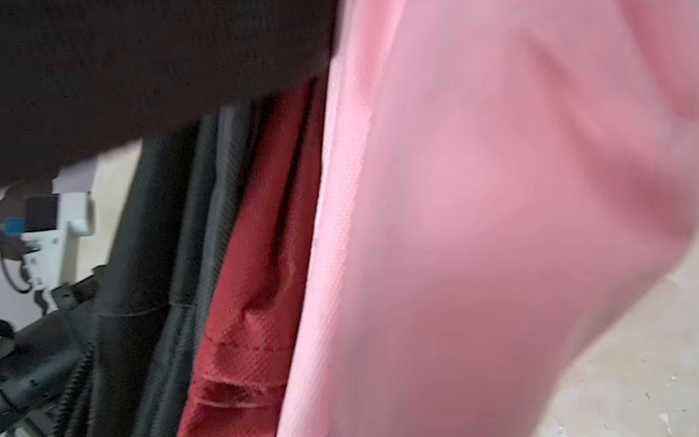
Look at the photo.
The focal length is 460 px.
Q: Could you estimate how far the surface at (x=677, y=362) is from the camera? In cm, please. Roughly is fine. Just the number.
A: 29
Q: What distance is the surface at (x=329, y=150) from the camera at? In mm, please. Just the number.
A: 106
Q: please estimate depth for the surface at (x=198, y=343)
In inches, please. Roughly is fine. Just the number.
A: 5
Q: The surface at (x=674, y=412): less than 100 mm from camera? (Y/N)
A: N
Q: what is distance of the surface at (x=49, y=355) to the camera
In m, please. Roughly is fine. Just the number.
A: 0.33
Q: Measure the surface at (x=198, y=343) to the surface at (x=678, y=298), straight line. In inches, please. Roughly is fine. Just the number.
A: 12
